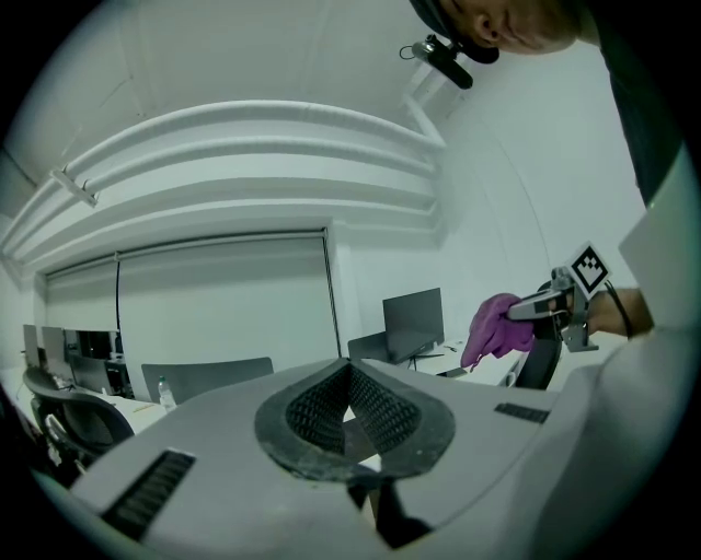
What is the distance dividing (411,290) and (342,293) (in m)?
0.574

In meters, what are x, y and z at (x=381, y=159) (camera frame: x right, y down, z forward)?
(0.198, -0.722, 0.863)

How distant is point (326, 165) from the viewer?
1015mm

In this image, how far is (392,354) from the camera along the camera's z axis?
0.800 metres

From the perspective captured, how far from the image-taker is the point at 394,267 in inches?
48.15

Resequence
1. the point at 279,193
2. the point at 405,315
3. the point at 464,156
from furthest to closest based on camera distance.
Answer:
the point at 464,156 > the point at 279,193 > the point at 405,315

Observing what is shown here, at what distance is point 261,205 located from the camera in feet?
3.005

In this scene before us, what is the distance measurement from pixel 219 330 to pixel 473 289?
1958 mm

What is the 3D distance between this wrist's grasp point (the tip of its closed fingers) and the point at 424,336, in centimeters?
104.0

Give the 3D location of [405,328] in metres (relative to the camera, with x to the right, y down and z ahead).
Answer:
(0.319, 0.286, 0.878)

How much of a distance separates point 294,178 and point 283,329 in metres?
0.992

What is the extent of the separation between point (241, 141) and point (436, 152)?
1.085 metres

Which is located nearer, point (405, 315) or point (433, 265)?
point (405, 315)

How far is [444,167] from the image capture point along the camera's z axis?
1305mm

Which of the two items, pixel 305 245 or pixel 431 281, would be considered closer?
pixel 305 245

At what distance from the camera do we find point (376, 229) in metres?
1.222

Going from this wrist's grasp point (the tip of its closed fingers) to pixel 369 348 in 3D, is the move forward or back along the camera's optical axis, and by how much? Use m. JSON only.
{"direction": "forward", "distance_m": 0.829}

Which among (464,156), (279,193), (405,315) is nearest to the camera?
(405,315)

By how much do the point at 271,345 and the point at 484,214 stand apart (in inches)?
74.10

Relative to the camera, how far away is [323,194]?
3.604ft

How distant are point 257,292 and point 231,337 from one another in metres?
0.350

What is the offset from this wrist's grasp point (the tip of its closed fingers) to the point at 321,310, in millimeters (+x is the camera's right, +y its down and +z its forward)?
(-205, 178, 1050)

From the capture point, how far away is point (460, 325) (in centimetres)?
130.0

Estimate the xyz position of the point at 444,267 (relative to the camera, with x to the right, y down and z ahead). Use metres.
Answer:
(0.892, -0.099, 1.422)

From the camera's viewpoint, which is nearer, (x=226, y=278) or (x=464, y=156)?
(x=226, y=278)

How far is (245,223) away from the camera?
0.928 m

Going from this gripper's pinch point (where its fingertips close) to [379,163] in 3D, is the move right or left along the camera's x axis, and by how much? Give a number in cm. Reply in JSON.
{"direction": "right", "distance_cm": 18.1}
